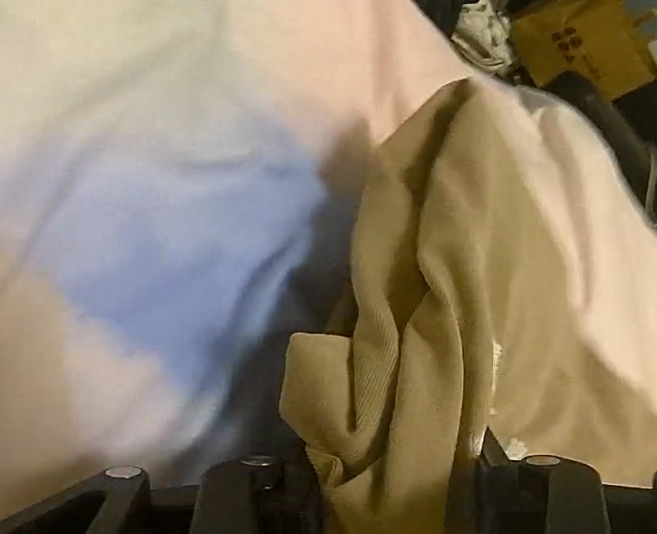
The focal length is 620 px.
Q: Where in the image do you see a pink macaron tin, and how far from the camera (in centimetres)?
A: I don't see the pink macaron tin anywhere in the frame.
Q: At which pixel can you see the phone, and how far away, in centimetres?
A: This photo doesn't show any phone.
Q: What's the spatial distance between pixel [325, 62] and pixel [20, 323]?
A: Roughly 17.6 centimetres in a straight line.
